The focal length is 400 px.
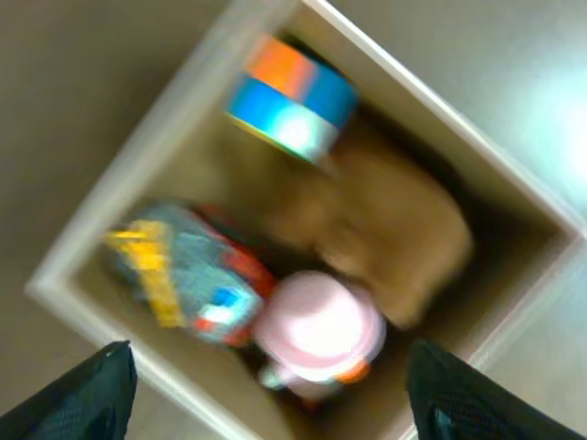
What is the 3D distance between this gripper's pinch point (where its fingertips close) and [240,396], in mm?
147

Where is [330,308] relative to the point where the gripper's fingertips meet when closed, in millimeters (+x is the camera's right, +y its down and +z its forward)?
(25, 14, 121)

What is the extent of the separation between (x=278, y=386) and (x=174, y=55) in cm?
24.4

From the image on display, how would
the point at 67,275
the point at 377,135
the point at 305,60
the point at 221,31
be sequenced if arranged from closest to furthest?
1. the point at 67,275
2. the point at 305,60
3. the point at 377,135
4. the point at 221,31

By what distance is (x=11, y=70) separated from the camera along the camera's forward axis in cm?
28.0

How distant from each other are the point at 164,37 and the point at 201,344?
21.4 cm

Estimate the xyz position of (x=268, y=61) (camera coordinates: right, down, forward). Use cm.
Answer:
(-1.3, -8.4, 20.9)

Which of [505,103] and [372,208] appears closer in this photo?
[372,208]

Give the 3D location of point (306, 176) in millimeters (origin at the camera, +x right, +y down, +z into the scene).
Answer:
(7, -25, 233)

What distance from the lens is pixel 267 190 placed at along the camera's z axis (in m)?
0.29

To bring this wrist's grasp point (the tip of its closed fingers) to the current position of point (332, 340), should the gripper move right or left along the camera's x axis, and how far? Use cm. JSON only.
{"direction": "right", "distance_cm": 2.6}

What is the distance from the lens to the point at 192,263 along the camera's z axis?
22.2cm

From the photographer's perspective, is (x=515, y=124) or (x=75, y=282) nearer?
(x=75, y=282)

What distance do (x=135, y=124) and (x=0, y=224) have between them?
0.426 ft

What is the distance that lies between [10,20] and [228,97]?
20.1 cm

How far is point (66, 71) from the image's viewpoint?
28.1 centimetres

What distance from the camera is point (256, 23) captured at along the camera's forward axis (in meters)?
0.18

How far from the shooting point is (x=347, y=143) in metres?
0.23

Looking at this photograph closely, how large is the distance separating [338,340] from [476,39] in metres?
0.23

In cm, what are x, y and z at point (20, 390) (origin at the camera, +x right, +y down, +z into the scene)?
(-21.6, 13.5, 30.0)

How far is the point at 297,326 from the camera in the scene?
8.56 inches

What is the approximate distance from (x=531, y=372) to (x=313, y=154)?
0.777ft

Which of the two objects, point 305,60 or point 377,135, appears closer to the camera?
point 305,60

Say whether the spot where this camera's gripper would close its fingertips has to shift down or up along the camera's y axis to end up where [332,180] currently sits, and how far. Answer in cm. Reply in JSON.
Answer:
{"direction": "up", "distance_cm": 5.6}

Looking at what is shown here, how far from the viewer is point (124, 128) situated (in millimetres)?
284

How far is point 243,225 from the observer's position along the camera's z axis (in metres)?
0.29

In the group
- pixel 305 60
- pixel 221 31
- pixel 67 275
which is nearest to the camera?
pixel 67 275
